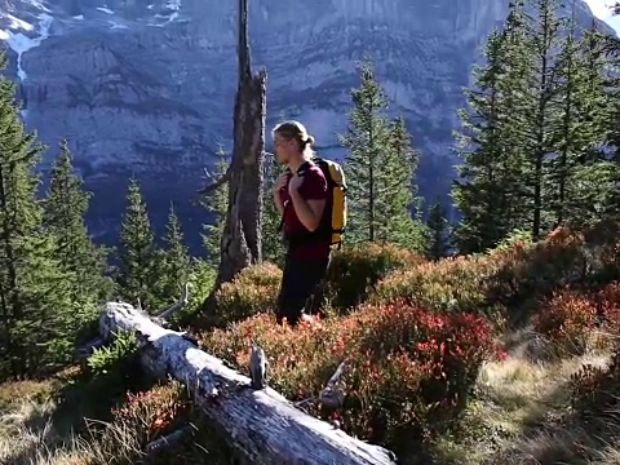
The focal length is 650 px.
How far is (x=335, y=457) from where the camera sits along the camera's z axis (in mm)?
3912

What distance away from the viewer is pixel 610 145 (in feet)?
45.8

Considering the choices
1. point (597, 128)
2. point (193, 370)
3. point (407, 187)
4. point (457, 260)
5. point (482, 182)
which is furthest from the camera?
point (407, 187)

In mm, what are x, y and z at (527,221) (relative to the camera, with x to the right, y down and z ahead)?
(8164, -412, 24733)

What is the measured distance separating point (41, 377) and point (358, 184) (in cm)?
2231

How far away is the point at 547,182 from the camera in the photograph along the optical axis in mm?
22763

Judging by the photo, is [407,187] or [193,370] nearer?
[193,370]

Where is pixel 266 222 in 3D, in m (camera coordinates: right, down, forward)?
(-2.42, -0.54, 36.08)

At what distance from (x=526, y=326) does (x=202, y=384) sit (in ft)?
11.7

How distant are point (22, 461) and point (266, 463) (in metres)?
2.83

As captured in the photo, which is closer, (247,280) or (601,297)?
(601,297)

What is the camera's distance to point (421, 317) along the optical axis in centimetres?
594

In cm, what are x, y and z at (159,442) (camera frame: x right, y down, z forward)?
(-113, 157, 479)

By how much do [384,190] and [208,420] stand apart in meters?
27.5

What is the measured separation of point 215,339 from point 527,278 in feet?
14.6

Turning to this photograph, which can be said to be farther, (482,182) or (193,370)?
(482,182)

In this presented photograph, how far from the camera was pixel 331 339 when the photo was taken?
5.96 m

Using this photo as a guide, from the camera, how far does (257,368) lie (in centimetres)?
501

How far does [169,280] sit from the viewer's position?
4238 cm

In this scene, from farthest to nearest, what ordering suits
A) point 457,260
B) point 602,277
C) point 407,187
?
point 407,187
point 457,260
point 602,277

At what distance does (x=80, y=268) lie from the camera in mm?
44531

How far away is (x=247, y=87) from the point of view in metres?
12.9

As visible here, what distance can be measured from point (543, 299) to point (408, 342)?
2868mm
